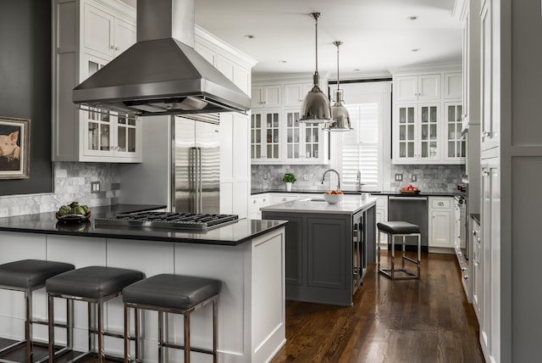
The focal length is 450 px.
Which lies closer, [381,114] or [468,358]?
[468,358]

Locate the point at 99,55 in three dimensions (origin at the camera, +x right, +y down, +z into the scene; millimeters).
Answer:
(-1557, -1142, 4090)

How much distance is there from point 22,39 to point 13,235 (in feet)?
5.42

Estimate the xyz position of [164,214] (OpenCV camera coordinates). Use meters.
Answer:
(-0.84, 0.26, 3.56)

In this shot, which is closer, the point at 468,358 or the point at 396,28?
the point at 468,358

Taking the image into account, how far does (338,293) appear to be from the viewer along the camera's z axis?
14.0 ft

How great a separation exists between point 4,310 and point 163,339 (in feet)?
4.61

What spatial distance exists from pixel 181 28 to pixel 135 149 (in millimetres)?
1955

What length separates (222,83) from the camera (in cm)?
290

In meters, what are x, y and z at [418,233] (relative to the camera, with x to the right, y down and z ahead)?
(1.73, 0.61, 5.27)

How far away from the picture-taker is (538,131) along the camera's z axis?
2.16 meters

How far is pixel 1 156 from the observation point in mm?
3564

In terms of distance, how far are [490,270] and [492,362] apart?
532mm

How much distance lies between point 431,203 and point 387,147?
4.24 feet

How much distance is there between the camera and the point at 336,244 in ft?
14.0

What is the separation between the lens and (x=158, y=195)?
186 inches

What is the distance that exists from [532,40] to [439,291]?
3.18 metres

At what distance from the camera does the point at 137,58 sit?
288 centimetres

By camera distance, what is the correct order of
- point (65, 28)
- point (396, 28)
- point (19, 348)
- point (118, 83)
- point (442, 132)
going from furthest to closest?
point (442, 132), point (396, 28), point (65, 28), point (19, 348), point (118, 83)

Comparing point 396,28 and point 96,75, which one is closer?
point 96,75

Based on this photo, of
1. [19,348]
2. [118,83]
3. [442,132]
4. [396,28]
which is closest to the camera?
[118,83]

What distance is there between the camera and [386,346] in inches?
129

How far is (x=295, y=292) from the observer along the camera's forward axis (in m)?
4.42
